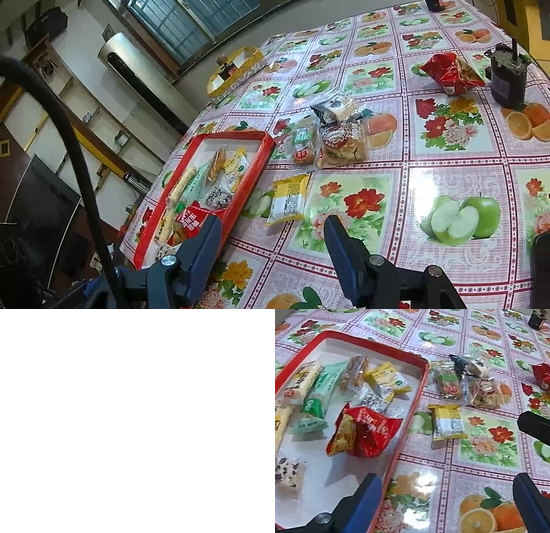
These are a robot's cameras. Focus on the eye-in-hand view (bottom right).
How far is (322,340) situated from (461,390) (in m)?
0.25

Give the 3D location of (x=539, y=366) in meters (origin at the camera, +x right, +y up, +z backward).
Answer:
(0.259, 0.115, -0.372)

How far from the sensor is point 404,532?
0.636 ft

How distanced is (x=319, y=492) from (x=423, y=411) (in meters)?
0.18

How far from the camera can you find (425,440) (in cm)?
27.7

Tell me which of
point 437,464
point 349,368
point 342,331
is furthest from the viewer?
point 342,331

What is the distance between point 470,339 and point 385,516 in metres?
0.42

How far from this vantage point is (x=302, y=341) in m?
0.33

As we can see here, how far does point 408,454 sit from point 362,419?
0.270 feet

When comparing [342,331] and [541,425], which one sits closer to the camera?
[541,425]

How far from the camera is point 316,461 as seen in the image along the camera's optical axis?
222 millimetres

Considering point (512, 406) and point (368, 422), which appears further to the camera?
point (512, 406)

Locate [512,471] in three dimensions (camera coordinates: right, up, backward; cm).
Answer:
(13.1, -6.8, -25.4)

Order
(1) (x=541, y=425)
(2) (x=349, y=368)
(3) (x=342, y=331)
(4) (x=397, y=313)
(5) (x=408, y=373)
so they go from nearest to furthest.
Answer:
(1) (x=541, y=425) < (2) (x=349, y=368) < (5) (x=408, y=373) < (3) (x=342, y=331) < (4) (x=397, y=313)

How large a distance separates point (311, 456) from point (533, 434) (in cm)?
22.8

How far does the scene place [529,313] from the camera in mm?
1190

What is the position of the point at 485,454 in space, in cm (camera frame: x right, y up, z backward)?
(9.8, -4.5, -27.0)

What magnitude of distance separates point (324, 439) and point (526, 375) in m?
0.41

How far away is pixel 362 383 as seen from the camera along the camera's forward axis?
0.28 meters

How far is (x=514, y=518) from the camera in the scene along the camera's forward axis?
0.21m

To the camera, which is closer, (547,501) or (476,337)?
(547,501)

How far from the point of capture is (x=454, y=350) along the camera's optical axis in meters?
0.42

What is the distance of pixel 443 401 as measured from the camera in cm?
32.5
